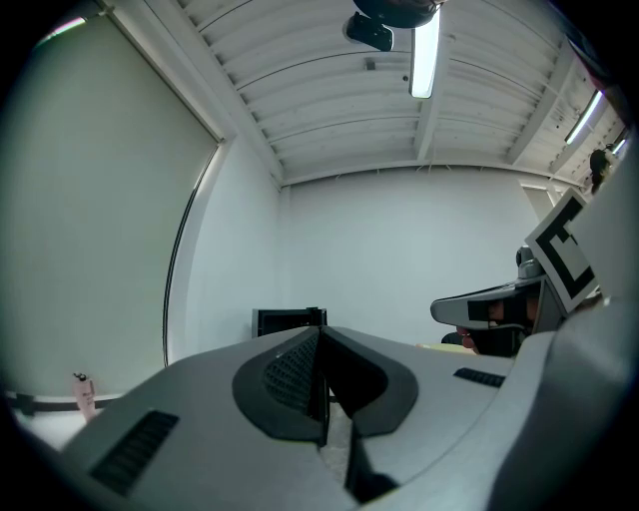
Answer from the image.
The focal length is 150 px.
Of the spot at 198,178 and the spot at 456,290, which one is farther from the camera? The spot at 456,290.
Of the spot at 293,227 and the spot at 199,166, which one is farther from the camera? The spot at 293,227.
Of the spot at 238,129 and the spot at 421,350, which one is farther from the camera? The spot at 238,129.
The spot at 263,198: less than 32 inches from camera? No.
Distance, the spot at 421,350 to the spot at 199,166? 66 inches.
